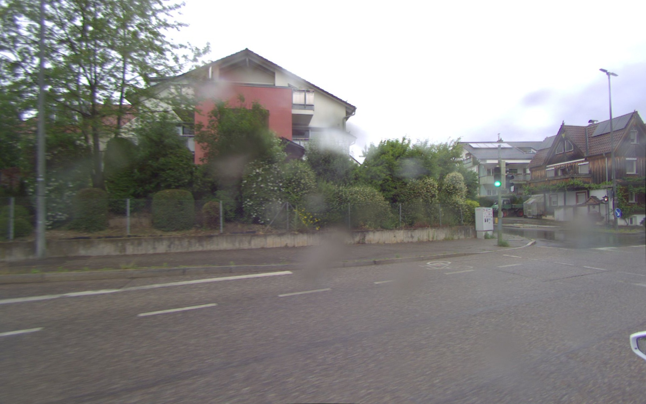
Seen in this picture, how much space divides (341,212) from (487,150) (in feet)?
141

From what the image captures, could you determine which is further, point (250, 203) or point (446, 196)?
point (446, 196)

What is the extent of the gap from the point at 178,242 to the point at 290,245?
11.3 feet

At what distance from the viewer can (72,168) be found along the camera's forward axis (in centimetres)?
883

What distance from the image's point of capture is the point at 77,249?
831 cm

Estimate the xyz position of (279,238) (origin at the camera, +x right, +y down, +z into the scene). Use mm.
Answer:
(-1527, 1075, 11017)

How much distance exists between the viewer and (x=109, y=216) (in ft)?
32.0

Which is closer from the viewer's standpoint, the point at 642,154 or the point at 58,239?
the point at 58,239

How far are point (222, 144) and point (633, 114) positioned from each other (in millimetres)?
37016

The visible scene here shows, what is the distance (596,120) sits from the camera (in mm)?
33100

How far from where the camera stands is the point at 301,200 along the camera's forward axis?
474 inches

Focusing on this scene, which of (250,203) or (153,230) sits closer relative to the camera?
(153,230)

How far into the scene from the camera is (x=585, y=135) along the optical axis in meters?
33.1

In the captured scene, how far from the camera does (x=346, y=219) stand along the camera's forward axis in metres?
12.9

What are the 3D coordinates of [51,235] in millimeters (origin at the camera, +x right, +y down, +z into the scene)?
(-6881, 752, 8337)

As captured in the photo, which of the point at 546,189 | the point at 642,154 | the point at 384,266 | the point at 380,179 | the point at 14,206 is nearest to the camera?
the point at 384,266

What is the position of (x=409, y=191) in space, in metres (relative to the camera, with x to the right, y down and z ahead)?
(3.64, -0.54, 14.39)

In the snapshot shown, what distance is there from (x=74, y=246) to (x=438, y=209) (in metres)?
13.6

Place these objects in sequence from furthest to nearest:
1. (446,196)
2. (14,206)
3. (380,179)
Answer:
(446,196) → (380,179) → (14,206)

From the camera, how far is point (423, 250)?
32.4 feet

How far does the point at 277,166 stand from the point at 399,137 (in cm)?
644

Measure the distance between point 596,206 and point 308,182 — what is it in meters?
31.0

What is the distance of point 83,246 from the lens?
8.40 m
